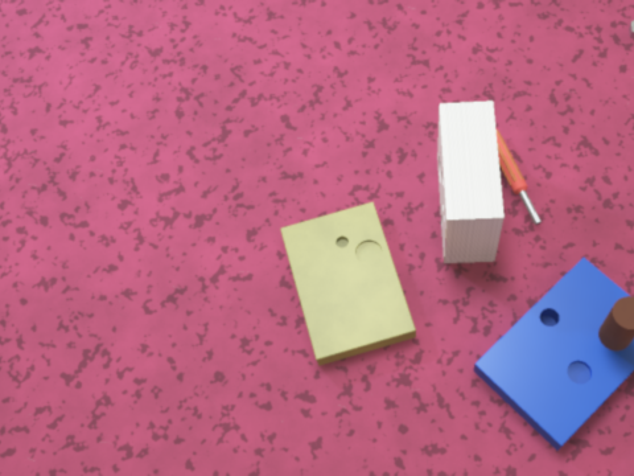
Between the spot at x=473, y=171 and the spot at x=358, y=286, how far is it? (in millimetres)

139

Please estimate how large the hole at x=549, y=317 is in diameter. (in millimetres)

16

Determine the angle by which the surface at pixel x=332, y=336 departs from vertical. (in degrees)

90

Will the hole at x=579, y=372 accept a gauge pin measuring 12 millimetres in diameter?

Yes

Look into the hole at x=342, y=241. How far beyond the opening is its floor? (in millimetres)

7

